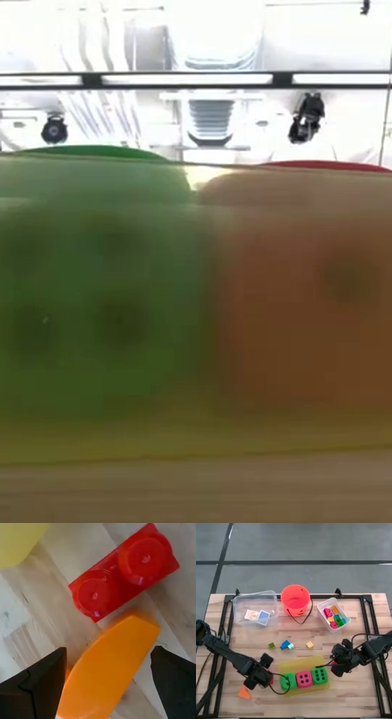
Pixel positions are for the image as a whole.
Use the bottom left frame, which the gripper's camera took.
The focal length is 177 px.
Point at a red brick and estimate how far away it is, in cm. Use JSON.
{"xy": [125, 569], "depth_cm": 9.1}
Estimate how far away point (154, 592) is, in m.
0.13
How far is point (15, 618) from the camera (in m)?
0.15
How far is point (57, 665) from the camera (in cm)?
8.5
